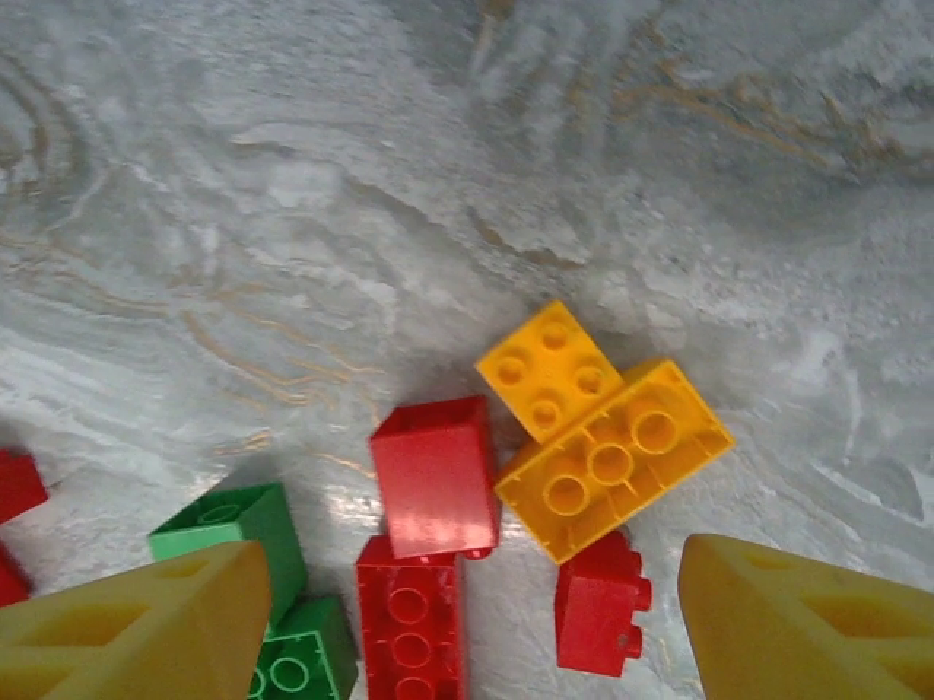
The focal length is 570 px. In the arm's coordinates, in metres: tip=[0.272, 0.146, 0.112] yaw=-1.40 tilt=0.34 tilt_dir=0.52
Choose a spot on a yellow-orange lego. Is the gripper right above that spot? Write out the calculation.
Yellow-orange lego: at (572, 487)
Where the gripper would land: (508, 423)
Error right in the image ~ 0.019 m
Error up in the image ~ -0.017 m
Image right, in the arm's axes = (cos(yaw), sin(yaw)) = (cos(-1.40), sin(-1.40)) = (0.170, -0.985)
Image up, in the arm's axes = (-sin(yaw), cos(yaw)) = (0.985, 0.170)
Move = error right * image right + error up * image up = 0.019 * (0.170, -0.985) + (-0.017) * (0.985, 0.170) = (-0.014, -0.022) m
Target = tip + move = (0.272, 0.146) + (-0.014, -0.022) = (0.258, 0.124) m
Length of the move = sqrt((-0.014)**2 + (-0.022)**2) = 0.026 m
Lined up (within 0.02 m)? 0.026 >= 0.02, so no
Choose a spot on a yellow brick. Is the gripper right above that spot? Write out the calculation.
Yellow brick: at (549, 372)
Where the gripper would land: (508, 423)
Error right in the image ~ 0.013 m
Error up in the image ~ 0.020 m
Image right, in the arm's axes = (cos(yaw), sin(yaw)) = (cos(-1.40), sin(-1.40)) = (0.170, -0.985)
Image up, in the arm's axes = (-sin(yaw), cos(yaw)) = (0.985, 0.170)
Move = error right * image right + error up * image up = 0.013 * (0.170, -0.985) + 0.020 * (0.985, 0.170) = (0.022, -0.009) m
Target = tip + move = (0.272, 0.146) + (0.022, -0.009) = (0.294, 0.137) m
Length of the move = sqrt(0.022**2 + (-0.009)**2) = 0.024 m
Lined up (within 0.02 m)? 0.024 >= 0.02, so no
